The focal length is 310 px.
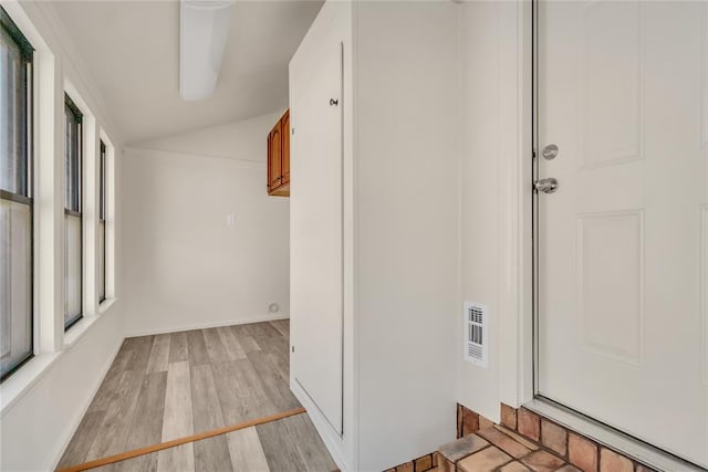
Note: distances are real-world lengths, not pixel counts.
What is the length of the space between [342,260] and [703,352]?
3.94 feet

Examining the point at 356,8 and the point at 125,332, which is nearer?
the point at 356,8

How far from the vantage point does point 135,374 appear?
8.00 ft

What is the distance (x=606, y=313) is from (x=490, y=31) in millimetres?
1253

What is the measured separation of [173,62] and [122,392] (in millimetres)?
2278

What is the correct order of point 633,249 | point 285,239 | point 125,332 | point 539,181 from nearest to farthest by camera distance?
point 633,249 < point 539,181 < point 125,332 < point 285,239

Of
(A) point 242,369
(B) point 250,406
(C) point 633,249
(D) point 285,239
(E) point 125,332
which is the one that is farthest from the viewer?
(D) point 285,239

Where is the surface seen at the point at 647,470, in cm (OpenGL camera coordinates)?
(87, -70, -93)

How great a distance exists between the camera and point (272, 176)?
330 centimetres

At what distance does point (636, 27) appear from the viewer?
1.04 meters

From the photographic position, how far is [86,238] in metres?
2.23

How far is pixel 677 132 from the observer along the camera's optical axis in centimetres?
95

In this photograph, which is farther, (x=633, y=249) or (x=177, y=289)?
(x=177, y=289)

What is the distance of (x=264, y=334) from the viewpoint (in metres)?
3.47

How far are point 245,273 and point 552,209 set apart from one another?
11.7 ft

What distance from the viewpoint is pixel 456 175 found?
5.03ft

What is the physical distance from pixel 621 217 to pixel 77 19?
102 inches

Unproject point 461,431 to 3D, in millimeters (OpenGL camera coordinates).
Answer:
(515, -935, -1491)

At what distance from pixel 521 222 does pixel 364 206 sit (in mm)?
654

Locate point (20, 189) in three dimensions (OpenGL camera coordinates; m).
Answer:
(-1.50, 0.21, -1.40)

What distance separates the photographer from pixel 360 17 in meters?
1.32

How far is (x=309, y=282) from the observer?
1847mm

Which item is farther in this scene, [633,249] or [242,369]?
[242,369]
